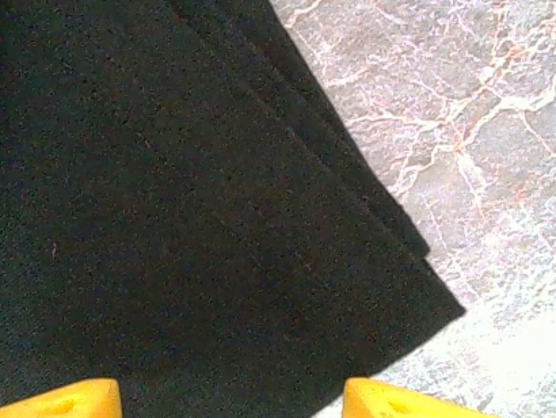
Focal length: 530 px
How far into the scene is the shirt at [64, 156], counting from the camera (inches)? 4.1 in
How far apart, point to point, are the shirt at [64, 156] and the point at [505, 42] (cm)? 9.6 cm
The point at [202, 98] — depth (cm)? 10.6 cm
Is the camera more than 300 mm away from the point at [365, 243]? no
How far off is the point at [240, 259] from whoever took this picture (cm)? 11.2 cm
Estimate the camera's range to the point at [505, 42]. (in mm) 117 mm
